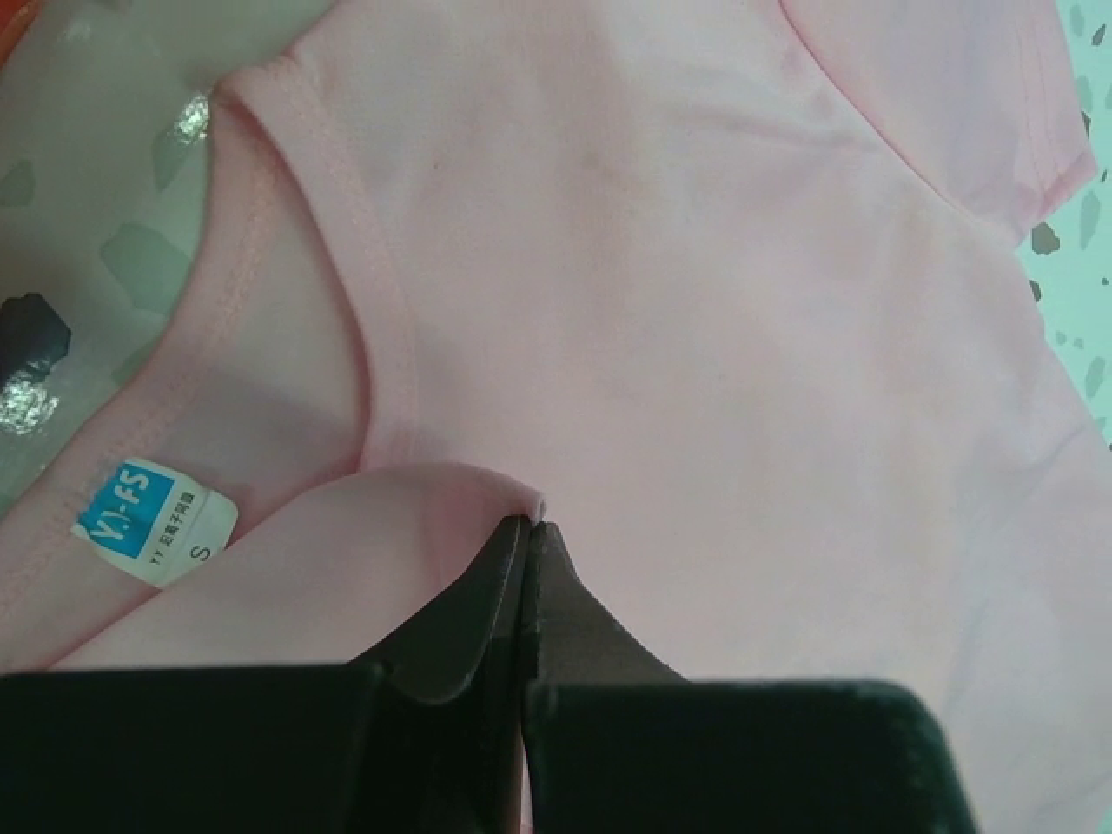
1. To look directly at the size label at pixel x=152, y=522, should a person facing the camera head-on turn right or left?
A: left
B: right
B: right
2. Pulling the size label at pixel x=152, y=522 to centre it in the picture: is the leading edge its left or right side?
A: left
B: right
B: right
